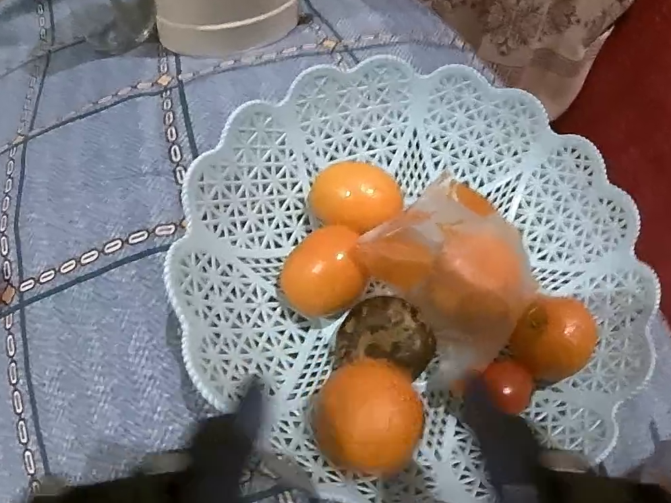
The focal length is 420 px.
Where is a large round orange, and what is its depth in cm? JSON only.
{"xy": [369, 412], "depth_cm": 12.6}
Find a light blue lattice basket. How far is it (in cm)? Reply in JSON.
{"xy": [392, 116], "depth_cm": 22.0}
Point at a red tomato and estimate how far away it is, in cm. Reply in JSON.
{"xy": [508, 381], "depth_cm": 16.1}
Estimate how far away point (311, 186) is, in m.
0.212
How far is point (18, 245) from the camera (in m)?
0.186
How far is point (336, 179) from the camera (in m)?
0.191
